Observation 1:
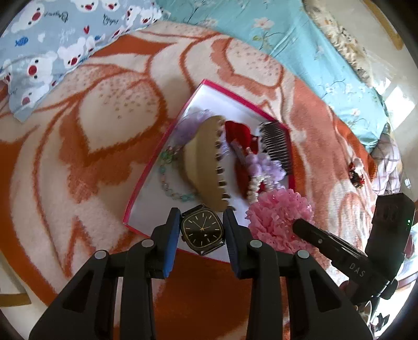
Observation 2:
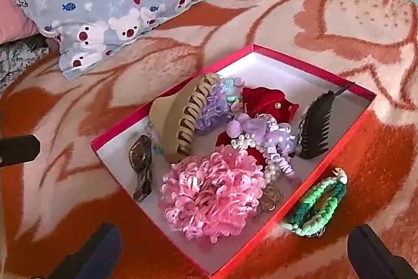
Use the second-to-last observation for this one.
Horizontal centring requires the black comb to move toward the left.
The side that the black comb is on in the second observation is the right.
